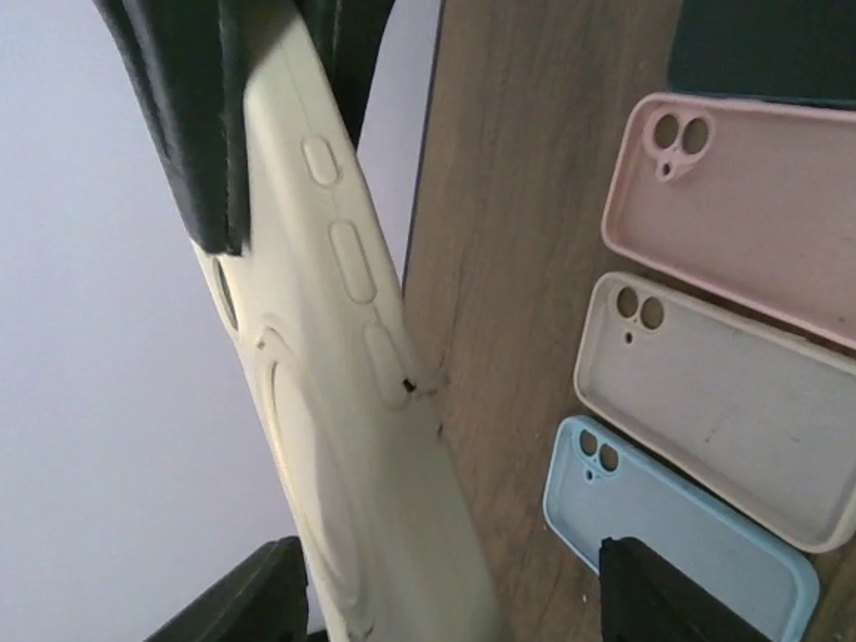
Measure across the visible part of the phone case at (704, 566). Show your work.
Actual span ~ 15.2 cm
Edge pixels: (551, 468), (803, 630)
Span in pixels = sqrt((803 - 551)**2 + (630 - 468)**2) = 300 px
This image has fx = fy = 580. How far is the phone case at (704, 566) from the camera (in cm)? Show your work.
Depth = focal length * actual span / span in pixels = 580 * 15.2 / 300 = 29.4 cm
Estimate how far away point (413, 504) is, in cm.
7.3
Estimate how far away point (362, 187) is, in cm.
7.6
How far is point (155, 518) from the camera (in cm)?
55.0
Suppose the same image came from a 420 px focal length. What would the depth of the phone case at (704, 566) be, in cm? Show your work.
Depth = focal length * actual span / span in pixels = 420 * 15.2 / 300 = 21.3 cm
